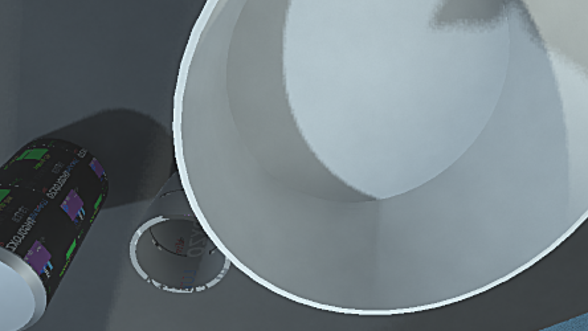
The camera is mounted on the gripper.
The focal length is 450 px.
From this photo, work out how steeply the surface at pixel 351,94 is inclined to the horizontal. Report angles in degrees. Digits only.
0
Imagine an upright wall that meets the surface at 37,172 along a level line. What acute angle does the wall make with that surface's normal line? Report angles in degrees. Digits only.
90
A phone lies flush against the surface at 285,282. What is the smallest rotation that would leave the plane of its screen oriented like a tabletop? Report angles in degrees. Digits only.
82
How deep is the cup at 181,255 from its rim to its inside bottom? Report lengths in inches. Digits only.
2.7
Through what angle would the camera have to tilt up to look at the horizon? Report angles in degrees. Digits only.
62
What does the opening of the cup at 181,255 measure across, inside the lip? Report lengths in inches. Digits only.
2.1
